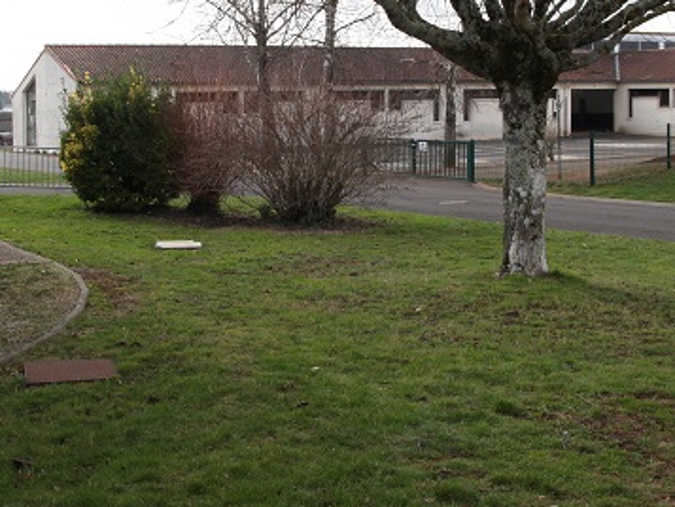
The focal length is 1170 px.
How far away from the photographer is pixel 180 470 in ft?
18.6

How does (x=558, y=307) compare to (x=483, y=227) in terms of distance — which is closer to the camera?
(x=558, y=307)

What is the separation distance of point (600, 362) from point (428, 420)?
2.07m

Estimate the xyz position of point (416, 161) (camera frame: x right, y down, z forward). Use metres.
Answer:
(2.19, -2.54, 31.97)

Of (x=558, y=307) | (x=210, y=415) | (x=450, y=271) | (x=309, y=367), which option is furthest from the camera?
(x=450, y=271)

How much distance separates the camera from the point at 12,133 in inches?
2472

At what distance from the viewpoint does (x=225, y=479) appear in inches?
218

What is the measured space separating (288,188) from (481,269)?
568 centimetres

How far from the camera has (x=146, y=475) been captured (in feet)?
18.3

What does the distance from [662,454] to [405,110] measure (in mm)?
14567

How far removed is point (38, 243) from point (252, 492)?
9.84m

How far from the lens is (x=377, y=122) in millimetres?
17728

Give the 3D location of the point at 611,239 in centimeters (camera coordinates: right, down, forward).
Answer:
(381, -21, 1621)

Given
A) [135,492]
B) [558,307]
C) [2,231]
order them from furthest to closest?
[2,231]
[558,307]
[135,492]

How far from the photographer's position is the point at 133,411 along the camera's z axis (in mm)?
6663

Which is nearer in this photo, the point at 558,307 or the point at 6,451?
the point at 6,451

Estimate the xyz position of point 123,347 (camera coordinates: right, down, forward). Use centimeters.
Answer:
(-151, 65, 835)

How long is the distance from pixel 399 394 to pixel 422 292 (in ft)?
12.3

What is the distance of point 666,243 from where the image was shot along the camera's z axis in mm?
15881

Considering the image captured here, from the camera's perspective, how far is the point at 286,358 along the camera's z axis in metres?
8.03

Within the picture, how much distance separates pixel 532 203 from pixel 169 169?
8665mm

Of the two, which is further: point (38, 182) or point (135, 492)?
point (38, 182)

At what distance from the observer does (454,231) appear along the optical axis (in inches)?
676
